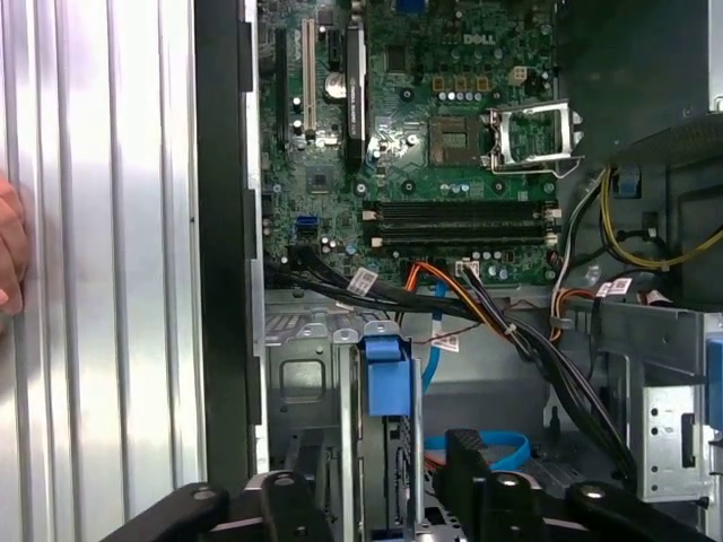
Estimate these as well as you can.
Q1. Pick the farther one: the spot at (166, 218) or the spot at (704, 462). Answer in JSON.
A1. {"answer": "spot at (166, 218)"}

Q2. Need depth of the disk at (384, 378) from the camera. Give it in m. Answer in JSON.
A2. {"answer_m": 0.221}

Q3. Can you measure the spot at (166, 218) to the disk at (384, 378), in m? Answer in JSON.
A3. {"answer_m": 0.244}

